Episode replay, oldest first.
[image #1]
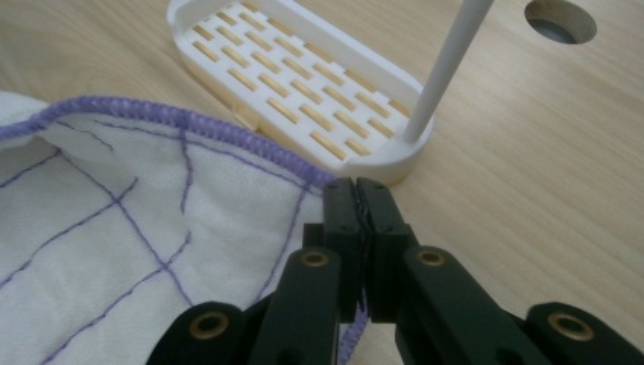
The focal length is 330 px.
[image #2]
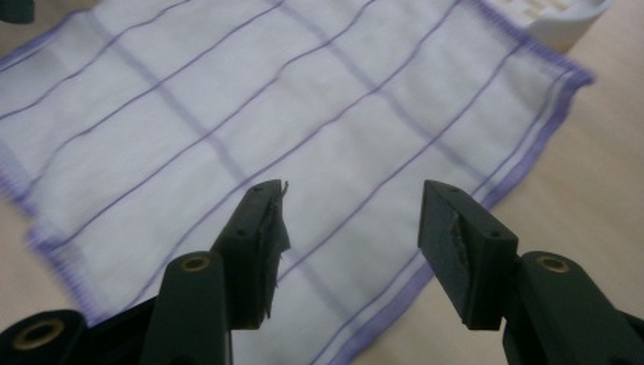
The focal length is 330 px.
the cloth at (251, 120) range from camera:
176 millimetres
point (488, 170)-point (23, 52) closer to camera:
point (488, 170)
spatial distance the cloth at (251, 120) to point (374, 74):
74 millimetres
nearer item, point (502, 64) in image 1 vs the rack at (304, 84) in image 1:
the rack at (304, 84) in image 1
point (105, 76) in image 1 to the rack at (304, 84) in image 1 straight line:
121 millimetres
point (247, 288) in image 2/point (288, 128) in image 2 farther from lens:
point (288, 128) in image 2
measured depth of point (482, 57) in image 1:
214 millimetres
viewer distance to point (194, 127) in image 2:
175 millimetres
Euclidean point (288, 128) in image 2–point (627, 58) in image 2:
201 millimetres
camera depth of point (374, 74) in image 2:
187 millimetres
